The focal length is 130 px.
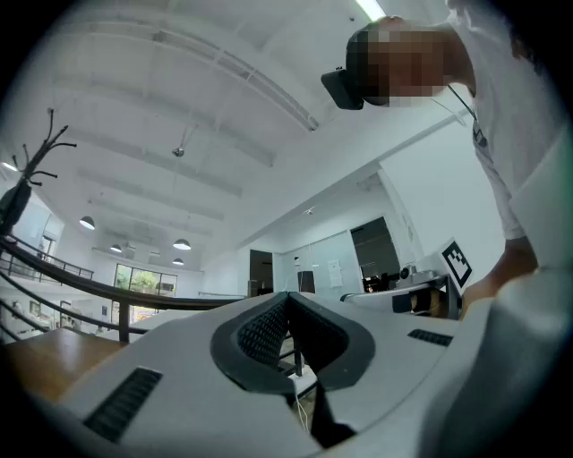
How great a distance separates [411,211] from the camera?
1048 mm

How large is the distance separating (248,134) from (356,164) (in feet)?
8.274

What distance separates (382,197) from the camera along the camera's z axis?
11.161 ft

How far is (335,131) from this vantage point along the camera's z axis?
6.561 feet

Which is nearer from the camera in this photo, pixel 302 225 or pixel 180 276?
pixel 302 225

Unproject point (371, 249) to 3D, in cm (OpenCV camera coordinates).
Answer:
(256.3, 63.8, 374.3)

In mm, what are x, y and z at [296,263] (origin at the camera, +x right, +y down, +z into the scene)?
(132, 505, 1903)

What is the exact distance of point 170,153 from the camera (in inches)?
106.47

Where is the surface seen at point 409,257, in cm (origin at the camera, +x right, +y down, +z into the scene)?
(288.4, 68.3, 252.1)

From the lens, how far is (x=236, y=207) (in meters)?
4.573

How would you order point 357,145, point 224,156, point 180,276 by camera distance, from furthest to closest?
point 180,276, point 224,156, point 357,145

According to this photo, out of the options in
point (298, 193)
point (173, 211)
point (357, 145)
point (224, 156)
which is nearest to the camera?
point (357, 145)

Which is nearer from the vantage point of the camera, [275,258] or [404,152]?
[404,152]

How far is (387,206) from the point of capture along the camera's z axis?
326.8 centimetres

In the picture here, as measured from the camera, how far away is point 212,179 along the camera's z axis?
12.587ft

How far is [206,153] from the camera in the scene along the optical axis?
298.0cm

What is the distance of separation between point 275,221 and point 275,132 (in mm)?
2068

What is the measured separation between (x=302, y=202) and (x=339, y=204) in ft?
8.893

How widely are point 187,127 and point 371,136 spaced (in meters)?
3.631

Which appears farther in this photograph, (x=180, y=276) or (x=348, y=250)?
(x=180, y=276)

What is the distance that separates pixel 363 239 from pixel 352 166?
2979 mm

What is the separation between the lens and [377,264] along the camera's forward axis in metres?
3.520

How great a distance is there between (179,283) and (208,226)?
4.835 m
